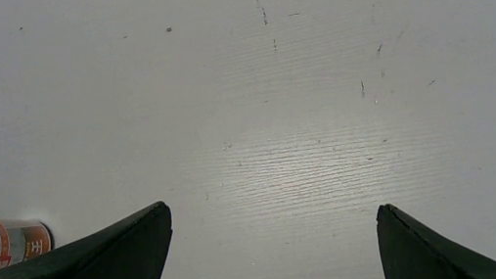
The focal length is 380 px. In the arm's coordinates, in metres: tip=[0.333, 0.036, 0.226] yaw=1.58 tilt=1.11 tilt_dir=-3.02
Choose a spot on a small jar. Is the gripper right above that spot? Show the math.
Small jar: pixel (8, 242)
Spot straight below the gripper: (335, 235)
Gap right in the image ~ -0.303 m
Gap up in the image ~ -0.010 m
Image right, in the arm's axes = (cos(yaw), sin(yaw)) = (cos(1.58), sin(1.58)) = (-0.009, 1.000)
Image up, in the arm's axes = (-sin(yaw), cos(yaw)) = (-1.000, -0.009)
Move = gap right * image right + gap up * image up = -0.303 * (-0.009, 1.000) + (-0.010) * (-1.000, -0.009) = (0.013, -0.303) m
Goal = tip + move = (0.333, 0.036) + (0.013, -0.303) = (0.346, -0.267) m
Distance to move = sqrt(0.013**2 + (-0.303)**2) = 0.303 m
Lined up (within 0.02 m)? 0.303 >= 0.02, so no
